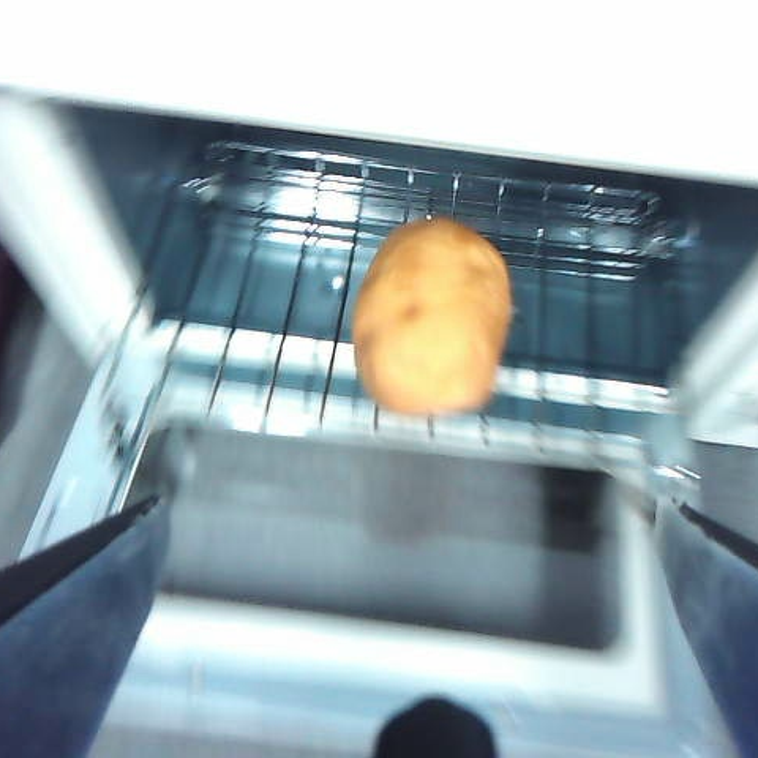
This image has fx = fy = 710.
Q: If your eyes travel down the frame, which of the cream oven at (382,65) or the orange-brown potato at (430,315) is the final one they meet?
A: the orange-brown potato
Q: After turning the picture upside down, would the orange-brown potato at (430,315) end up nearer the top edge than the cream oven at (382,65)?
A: yes
